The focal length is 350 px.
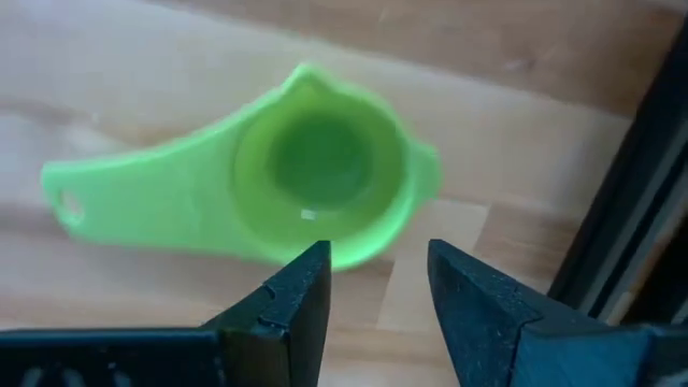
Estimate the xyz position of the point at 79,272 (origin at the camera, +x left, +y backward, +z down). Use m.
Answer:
(0.125, -0.159, 0.036)

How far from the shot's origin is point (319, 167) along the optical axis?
146mm

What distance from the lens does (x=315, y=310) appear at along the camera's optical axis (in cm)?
7.8

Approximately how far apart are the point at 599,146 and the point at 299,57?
5.57 inches

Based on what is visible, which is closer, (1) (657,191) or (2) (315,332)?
(2) (315,332)

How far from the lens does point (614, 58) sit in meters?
0.146

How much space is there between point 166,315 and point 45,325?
0.057 m

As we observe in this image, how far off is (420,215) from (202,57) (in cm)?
11.4

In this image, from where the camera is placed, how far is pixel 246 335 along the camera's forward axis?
40 millimetres

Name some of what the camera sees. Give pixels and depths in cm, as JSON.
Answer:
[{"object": "green cup", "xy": [287, 190], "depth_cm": 14.8}]

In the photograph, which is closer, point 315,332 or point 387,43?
point 315,332

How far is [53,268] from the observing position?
15.7 centimetres

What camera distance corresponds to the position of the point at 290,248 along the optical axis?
13.6 centimetres

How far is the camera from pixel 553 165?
16.2 cm

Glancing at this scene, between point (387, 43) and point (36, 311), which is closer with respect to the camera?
point (387, 43)

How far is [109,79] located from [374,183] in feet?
0.360

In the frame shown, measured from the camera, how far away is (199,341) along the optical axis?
34 millimetres

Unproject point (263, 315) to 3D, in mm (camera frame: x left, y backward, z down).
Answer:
(15, -61, 21)
